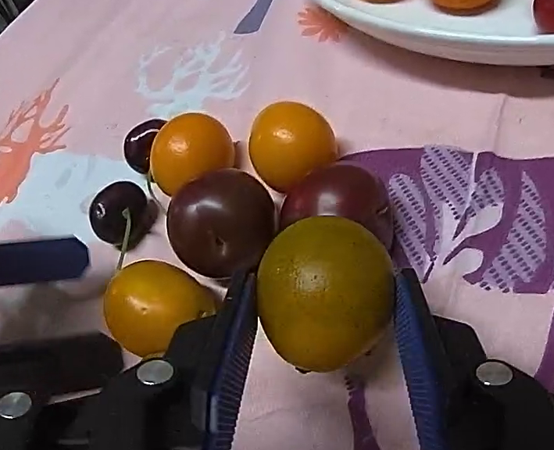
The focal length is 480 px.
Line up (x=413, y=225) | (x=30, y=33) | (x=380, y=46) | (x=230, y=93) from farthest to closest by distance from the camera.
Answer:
(x=30, y=33), (x=230, y=93), (x=380, y=46), (x=413, y=225)

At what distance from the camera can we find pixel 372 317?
114 mm

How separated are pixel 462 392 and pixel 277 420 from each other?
8.7cm

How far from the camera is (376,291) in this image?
0.11 meters

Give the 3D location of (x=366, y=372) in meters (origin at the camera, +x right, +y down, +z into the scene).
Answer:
(0.028, 0.048, 0.149)

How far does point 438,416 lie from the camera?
7.4 centimetres

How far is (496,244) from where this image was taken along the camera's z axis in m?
0.15

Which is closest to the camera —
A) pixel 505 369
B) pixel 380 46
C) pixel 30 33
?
pixel 505 369

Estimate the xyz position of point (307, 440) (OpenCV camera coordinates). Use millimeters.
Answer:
(8, 69, 143)

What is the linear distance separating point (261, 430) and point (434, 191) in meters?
0.10

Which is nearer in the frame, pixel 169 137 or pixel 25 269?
pixel 25 269

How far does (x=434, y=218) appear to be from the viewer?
166 millimetres

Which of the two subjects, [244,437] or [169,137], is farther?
[169,137]

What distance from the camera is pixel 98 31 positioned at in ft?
1.16

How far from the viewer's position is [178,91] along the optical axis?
0.881 ft

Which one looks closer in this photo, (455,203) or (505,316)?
(505,316)

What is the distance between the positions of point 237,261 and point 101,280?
0.260 ft

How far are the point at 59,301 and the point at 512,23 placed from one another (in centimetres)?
25.5

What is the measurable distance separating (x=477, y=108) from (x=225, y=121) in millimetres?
122

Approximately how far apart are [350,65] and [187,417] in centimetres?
19.3

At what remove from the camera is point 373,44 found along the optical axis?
0.752ft

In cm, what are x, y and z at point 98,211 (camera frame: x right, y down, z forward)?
(-8.0, -0.4, 20.5)

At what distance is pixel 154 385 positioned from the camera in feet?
0.26
